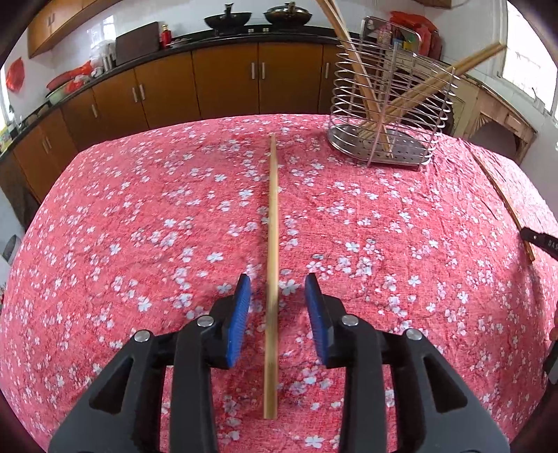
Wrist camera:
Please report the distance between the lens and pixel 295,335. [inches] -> 4.1 inches
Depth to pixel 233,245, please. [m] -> 0.139 meters
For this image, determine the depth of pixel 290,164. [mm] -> 198 millimeters
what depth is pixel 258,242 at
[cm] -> 14.2 centimeters
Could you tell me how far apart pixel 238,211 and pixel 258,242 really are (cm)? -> 3.2 centimeters
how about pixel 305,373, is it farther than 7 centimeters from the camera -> yes
